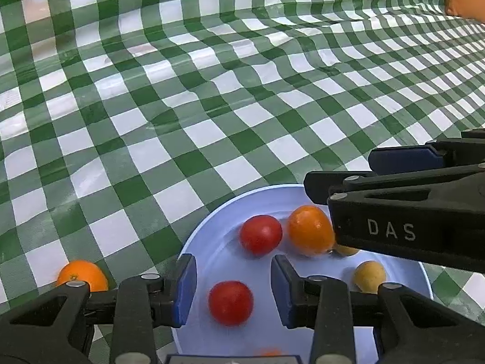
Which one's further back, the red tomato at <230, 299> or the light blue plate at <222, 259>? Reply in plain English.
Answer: For the red tomato at <230, 299> versus the light blue plate at <222, 259>, the deeper object is the light blue plate.
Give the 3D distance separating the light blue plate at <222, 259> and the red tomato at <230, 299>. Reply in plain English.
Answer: The direct distance between the light blue plate at <222, 259> and the red tomato at <230, 299> works out to 1.7 in.
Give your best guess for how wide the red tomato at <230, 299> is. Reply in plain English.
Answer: The physical width of the red tomato at <230, 299> comes out to 1.2 in.
